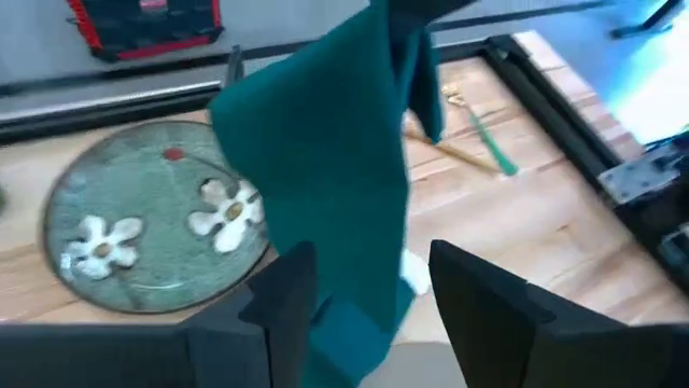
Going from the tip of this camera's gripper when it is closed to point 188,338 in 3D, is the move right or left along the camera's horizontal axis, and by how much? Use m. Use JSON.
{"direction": "left", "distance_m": 0.026}

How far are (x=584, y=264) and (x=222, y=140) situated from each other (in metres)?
0.468

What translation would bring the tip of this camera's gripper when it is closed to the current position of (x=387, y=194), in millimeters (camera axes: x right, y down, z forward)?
(8, -20, 51)

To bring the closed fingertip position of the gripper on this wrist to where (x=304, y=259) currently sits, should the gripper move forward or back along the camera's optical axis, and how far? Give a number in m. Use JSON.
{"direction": "back", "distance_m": 0.023}

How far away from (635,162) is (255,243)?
22.44 inches

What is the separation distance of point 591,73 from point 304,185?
2268 millimetres

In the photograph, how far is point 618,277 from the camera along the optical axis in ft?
1.467

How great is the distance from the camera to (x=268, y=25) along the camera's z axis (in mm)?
1782

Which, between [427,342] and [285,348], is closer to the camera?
[285,348]

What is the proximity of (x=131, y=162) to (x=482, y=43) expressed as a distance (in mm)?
579

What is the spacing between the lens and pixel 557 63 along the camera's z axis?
0.667m

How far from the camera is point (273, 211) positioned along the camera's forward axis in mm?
208

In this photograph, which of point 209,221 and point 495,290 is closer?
point 495,290

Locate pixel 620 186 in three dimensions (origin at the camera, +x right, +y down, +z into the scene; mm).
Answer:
(390, -15, 492)

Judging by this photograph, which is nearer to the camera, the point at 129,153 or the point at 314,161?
the point at 314,161

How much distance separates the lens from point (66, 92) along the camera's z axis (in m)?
1.341

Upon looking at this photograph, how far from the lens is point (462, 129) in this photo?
52.1 cm

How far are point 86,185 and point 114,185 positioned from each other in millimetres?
24

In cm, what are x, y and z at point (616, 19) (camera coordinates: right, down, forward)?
(173.9, -114.5, 222.9)

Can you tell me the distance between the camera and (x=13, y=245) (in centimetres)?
31.9

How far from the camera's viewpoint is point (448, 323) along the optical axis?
0.302 ft

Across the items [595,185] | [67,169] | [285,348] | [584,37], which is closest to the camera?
[285,348]

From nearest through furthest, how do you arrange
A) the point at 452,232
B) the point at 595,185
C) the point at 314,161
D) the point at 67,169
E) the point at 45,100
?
the point at 314,161 < the point at 67,169 < the point at 452,232 < the point at 595,185 < the point at 45,100

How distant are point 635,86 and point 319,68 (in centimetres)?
244.1

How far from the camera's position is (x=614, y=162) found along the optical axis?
1.724ft

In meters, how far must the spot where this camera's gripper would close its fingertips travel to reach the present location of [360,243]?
0.077

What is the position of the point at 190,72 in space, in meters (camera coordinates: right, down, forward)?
(-0.689, -0.545, 1.518)
